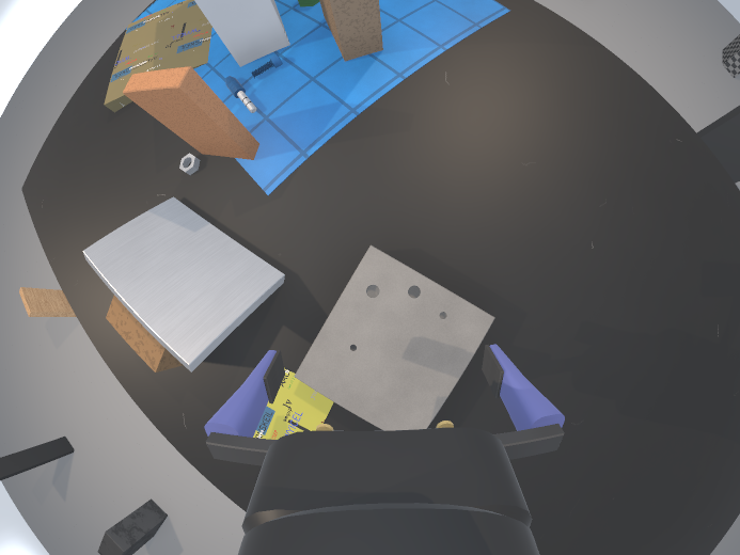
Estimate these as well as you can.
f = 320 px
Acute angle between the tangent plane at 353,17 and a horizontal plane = 90 degrees
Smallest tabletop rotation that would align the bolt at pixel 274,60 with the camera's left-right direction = 32 degrees
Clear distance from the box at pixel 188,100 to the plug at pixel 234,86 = 2.7 centimetres
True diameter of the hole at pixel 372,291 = 0.8 centimetres
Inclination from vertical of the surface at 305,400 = 90 degrees
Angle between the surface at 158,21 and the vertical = 82 degrees
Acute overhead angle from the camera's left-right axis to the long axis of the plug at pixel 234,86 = 52 degrees
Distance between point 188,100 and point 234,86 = 11.2 centimetres
